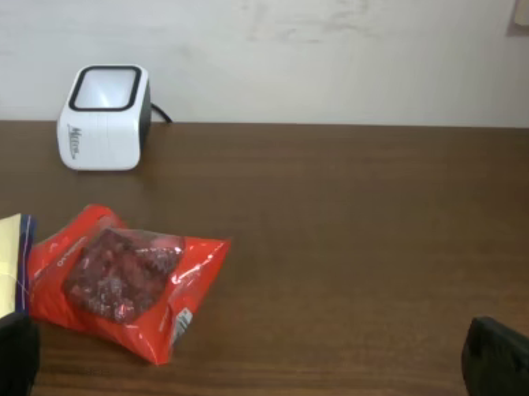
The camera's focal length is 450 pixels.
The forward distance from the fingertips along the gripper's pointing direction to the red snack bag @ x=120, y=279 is 6.5 inches.
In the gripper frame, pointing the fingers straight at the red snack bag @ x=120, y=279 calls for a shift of 3.4 inches left and 4.5 inches down.
